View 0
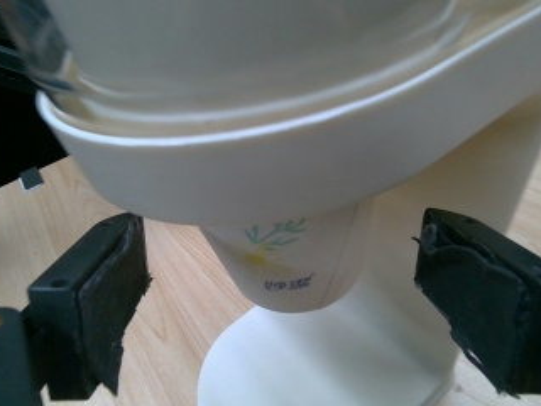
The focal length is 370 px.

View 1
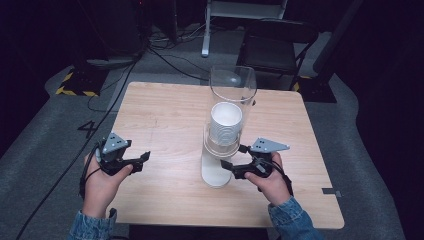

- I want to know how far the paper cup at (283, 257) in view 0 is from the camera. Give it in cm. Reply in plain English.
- Roughly 10.0 cm.
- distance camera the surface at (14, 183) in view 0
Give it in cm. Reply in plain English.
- Roughly 42.1 cm.
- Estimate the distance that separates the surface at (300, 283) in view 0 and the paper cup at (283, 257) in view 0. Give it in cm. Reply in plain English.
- Somewhere around 1.4 cm.
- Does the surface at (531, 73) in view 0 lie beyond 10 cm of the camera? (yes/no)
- No.
